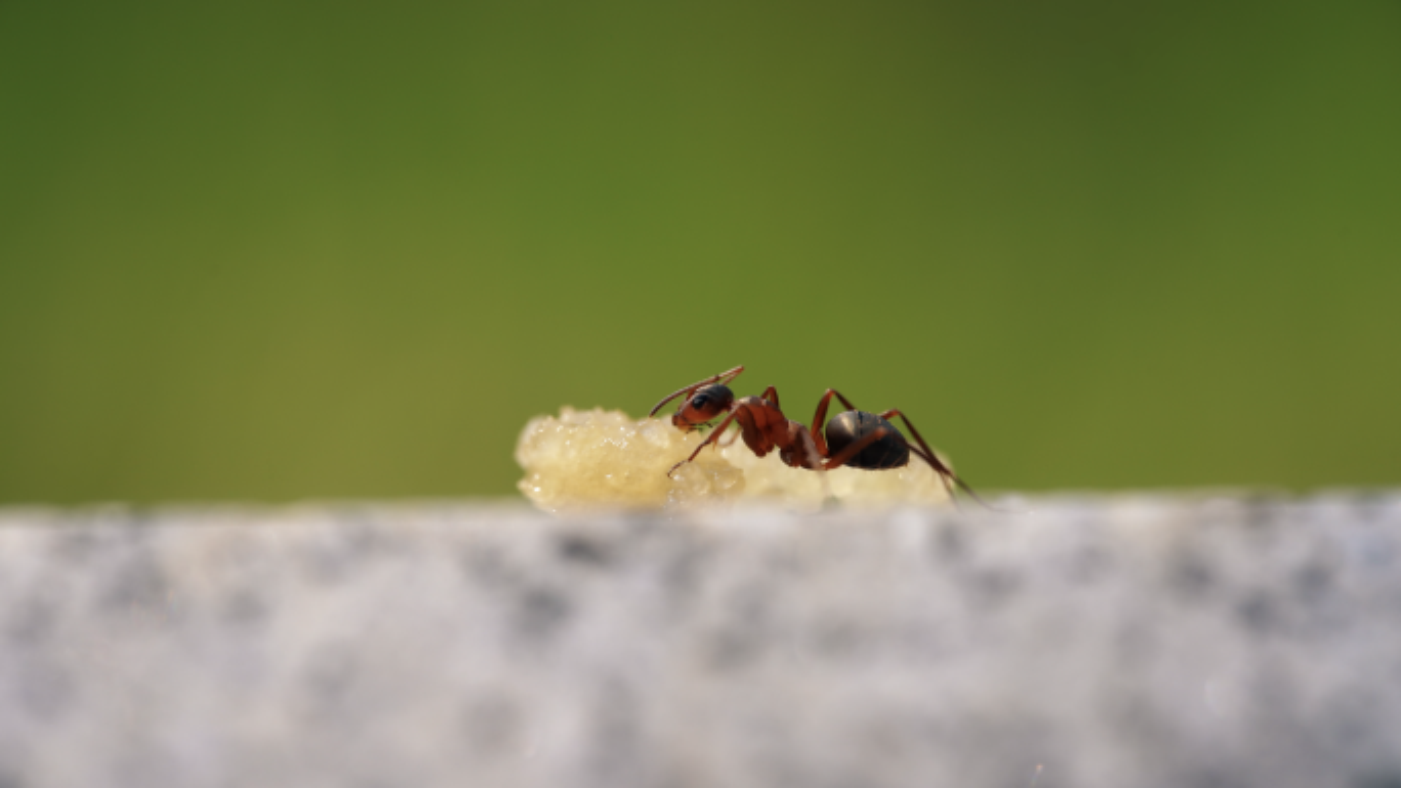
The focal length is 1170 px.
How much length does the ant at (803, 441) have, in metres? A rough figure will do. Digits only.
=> 0.01
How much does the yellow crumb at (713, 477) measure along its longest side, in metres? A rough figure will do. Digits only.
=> 0.01
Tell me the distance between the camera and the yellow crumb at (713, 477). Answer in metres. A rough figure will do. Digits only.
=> 0.03
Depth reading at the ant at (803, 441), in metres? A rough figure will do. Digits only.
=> 0.04
